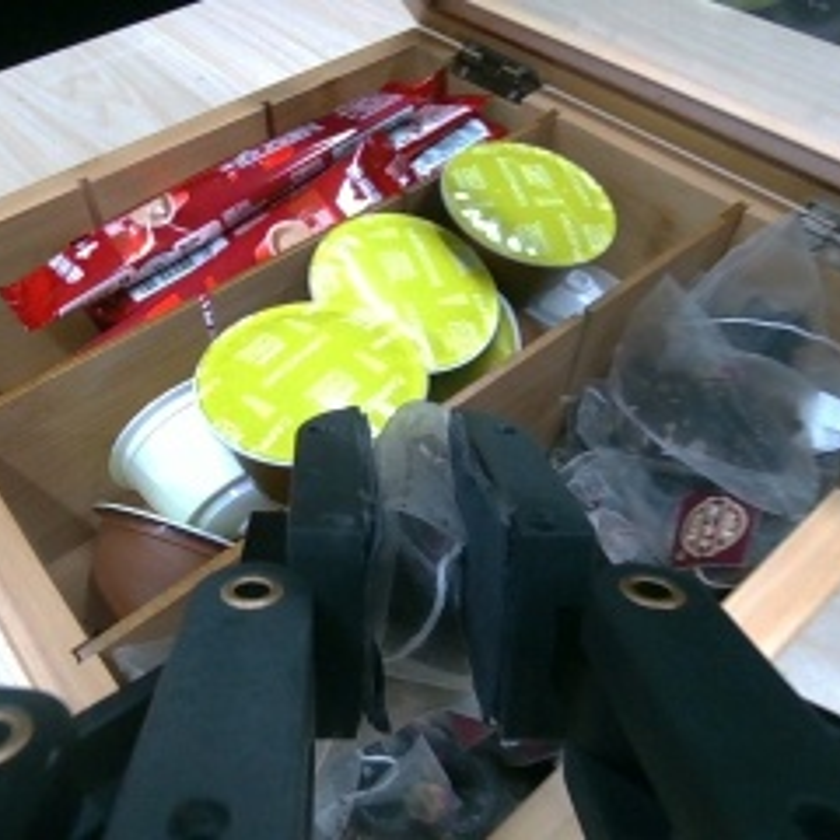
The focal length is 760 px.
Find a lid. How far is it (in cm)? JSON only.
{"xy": [397, 271], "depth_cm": 20.8}
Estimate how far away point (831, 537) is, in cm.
14.8
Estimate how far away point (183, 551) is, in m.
0.17
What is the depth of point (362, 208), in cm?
22.5
